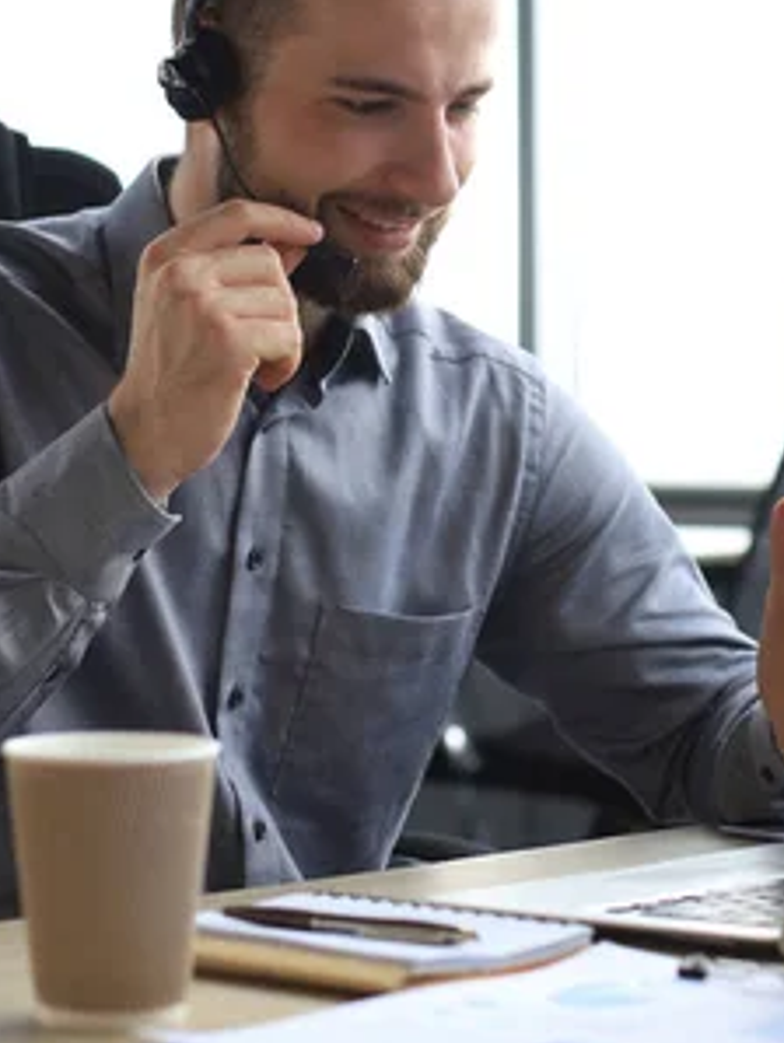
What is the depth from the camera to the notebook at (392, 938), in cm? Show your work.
Opposite edges: (197, 915), (576, 953)
Actual size across the line of sight ≈ 15.9 cm
Size in pixels = √((576 − 197)² + (953 − 915)²) = 381 px
Focal length ≈ 2690 px
Distance from the camera = focal length × actual size ÷ size in pixels = 2690 × 15.9 ÷ 381 = 112.3 cm
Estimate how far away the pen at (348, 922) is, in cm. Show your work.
Opposite edges: (221, 913), (475, 938)
Actual size across the line of sight ≈ 11.0 cm
Size in pixels = √((475 − 221)² + (938 − 913)²) = 255 px
Distance from the camera = focal length × actual size ÷ size in pixels = 2690 × 11.0 ÷ 255 = 116.0 cm
